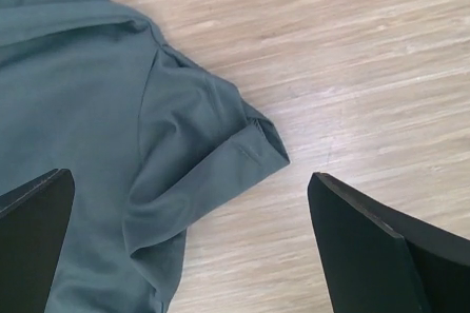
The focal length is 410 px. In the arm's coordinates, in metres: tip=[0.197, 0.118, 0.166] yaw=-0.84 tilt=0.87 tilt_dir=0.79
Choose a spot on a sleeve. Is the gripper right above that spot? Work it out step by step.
Sleeve: pixel (209, 145)
Going straight down, the gripper lands at: (203, 160)
Offset right in the picture ~ 0.004 m
Offset up in the picture ~ 0.010 m
Picture right, in the arm's axes = (cos(yaw), sin(yaw)) = (cos(-0.84), sin(-0.84)) = (0.667, -0.745)
Picture up, in the arm's axes = (-sin(yaw), cos(yaw)) = (0.745, 0.667)
Move = offset right * picture right + offset up * picture up = 0.004 * (0.667, -0.745) + 0.010 * (0.745, 0.667) = (0.010, 0.004) m
Target = tip + move = (0.197, 0.118) + (0.010, 0.004) = (0.207, 0.122) m
Distance to move = sqrt(0.010**2 + 0.004**2) = 0.011 m
Lined up (within 0.02 m)? 0.011 < 0.02, so yes
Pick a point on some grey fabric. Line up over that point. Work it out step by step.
Grey fabric: pixel (2, 74)
Going straight down, the gripper lands at: (203, 160)
Offset right in the picture ~ -0.152 m
Offset up in the picture ~ 0.061 m
Picture right, in the arm's axes = (cos(yaw), sin(yaw)) = (cos(-0.84), sin(-0.84)) = (0.667, -0.745)
Picture up, in the arm's axes = (-sin(yaw), cos(yaw)) = (0.745, 0.667)
Move = offset right * picture right + offset up * picture up = -0.152 * (0.667, -0.745) + 0.061 * (0.745, 0.667) = (-0.056, 0.154) m
Target = tip + move = (0.197, 0.118) + (-0.056, 0.154) = (0.141, 0.272) m
Distance to move = sqrt((-0.056)**2 + 0.154**2) = 0.164 m
Lined up before the move (within 0.02 m)? 0.164 >= 0.02, so no
